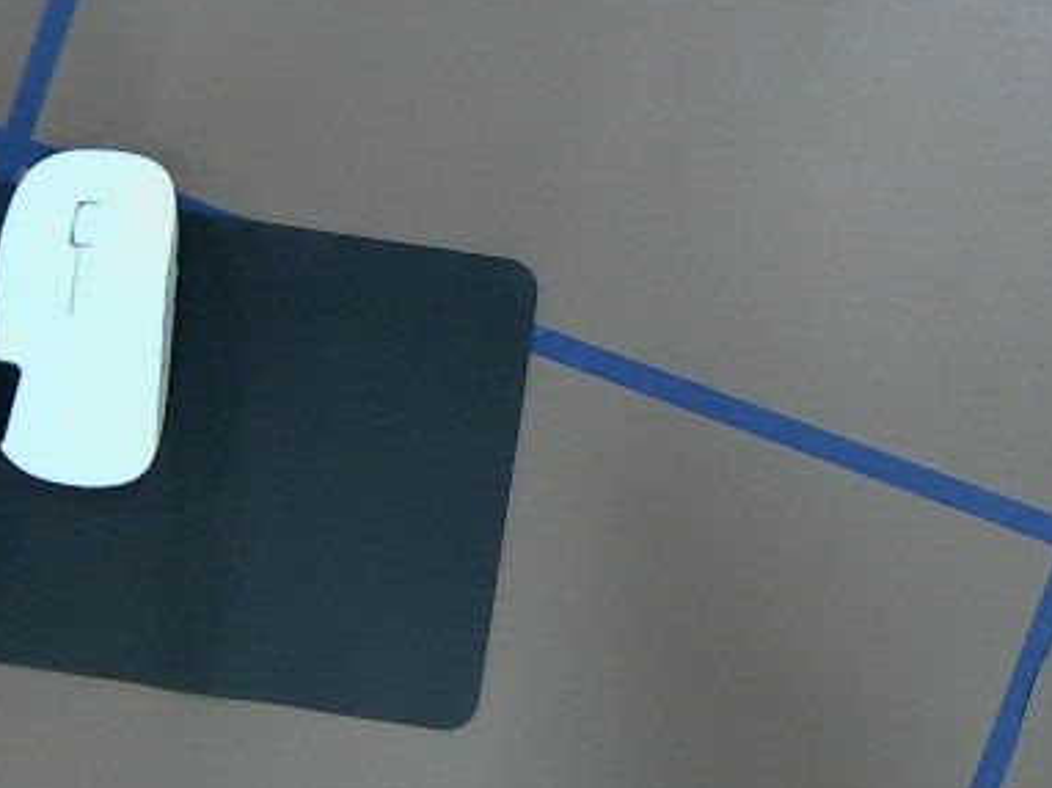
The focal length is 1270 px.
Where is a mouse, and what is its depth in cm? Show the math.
Position in the image: (81, 290)
Opposite edges: (67, 483), (92, 150)
Apparent span = sqrt((92 - 67)**2 + (483 - 150)**2) = 334 px
Real span ~ 11.1 cm
Depth = focal length * real span / apparent span = 1270 * 11.1 / 334 = 42.2 cm
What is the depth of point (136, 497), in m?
0.441
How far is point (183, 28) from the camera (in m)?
0.438
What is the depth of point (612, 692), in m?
0.444
